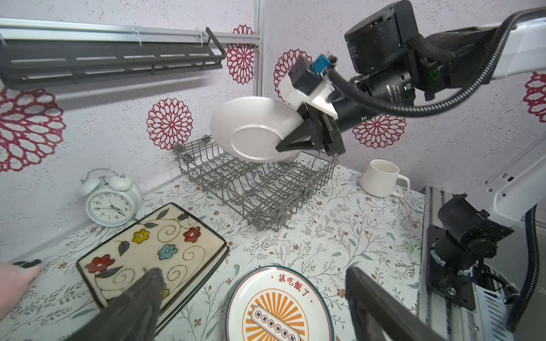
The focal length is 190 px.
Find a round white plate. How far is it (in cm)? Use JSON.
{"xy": [250, 129], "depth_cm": 32.0}
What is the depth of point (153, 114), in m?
0.61
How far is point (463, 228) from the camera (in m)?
0.35
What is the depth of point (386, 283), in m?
0.40
